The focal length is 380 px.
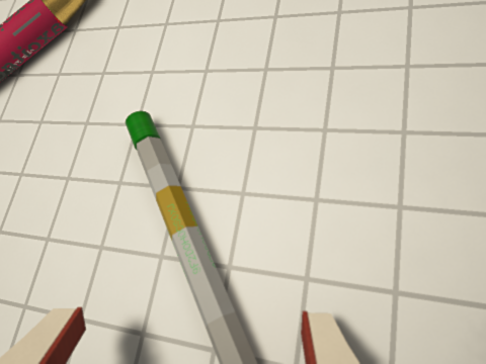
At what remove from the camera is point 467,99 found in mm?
125

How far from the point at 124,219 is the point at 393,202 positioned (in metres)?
0.099

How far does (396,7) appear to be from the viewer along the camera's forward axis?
145mm

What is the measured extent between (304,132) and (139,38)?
0.317 ft

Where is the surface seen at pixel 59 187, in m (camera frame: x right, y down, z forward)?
(-0.079, 0.002, 0.162)

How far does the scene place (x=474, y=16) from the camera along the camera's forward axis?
13.4cm

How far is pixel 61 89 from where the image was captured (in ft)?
0.600

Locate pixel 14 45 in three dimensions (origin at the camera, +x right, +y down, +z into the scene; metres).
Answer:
(-0.110, -0.066, 0.184)

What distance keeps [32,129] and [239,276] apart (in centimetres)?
12.4

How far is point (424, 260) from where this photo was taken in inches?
4.42

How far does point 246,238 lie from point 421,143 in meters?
0.067

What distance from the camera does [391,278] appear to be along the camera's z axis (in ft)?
0.371

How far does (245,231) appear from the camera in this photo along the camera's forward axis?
0.431ft

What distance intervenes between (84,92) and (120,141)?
3.7 cm

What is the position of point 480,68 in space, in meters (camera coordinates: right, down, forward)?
(0.081, -0.039, 0.127)

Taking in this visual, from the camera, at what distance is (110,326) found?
134 mm

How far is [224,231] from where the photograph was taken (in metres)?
0.134
